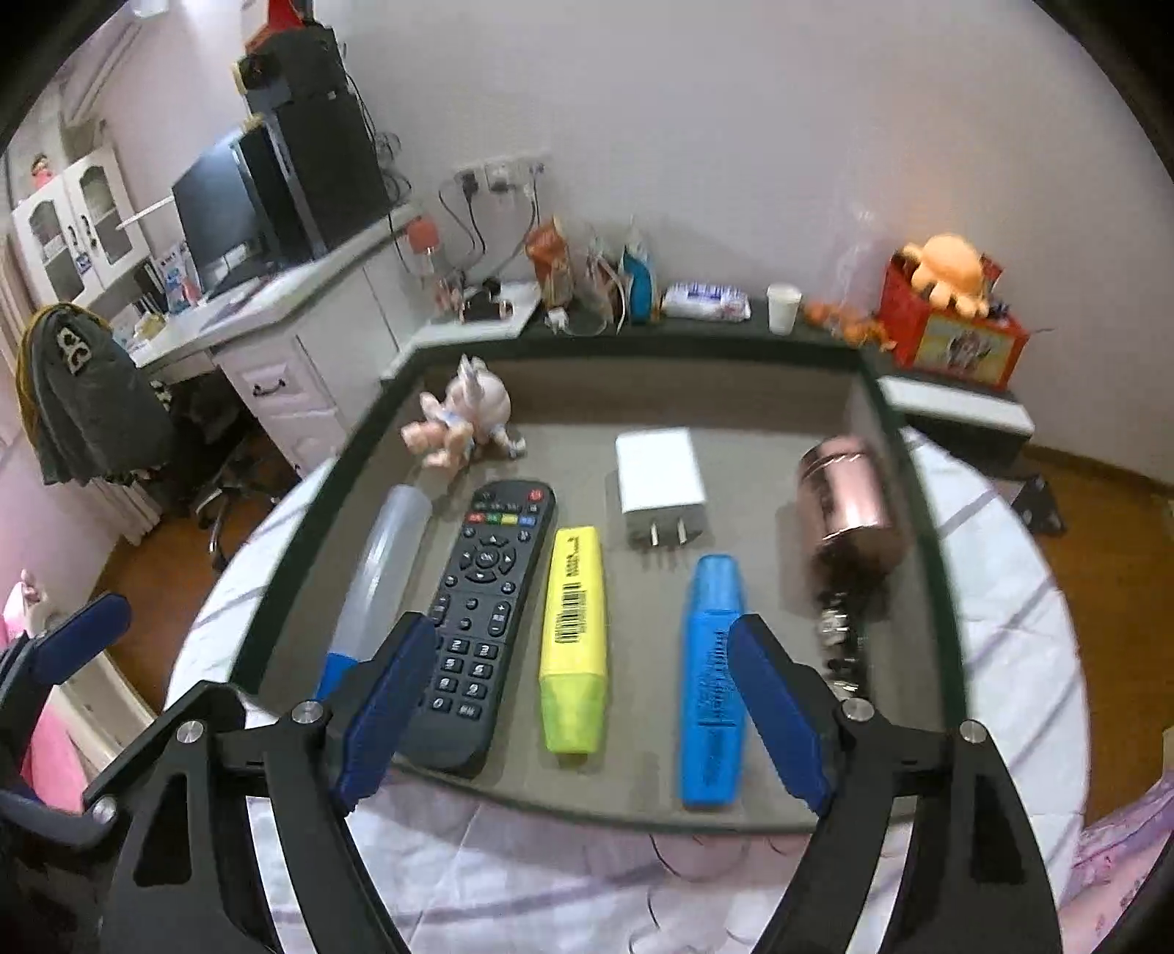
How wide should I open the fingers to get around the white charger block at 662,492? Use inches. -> 1.5 in.
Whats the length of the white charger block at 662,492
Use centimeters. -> 5.7 cm.
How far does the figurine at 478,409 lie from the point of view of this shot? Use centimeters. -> 24.7 cm.
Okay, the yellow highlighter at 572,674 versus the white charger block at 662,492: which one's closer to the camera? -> The yellow highlighter.
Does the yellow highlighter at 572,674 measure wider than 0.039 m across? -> No.
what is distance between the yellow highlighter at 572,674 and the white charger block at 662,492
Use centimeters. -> 9.1 cm.
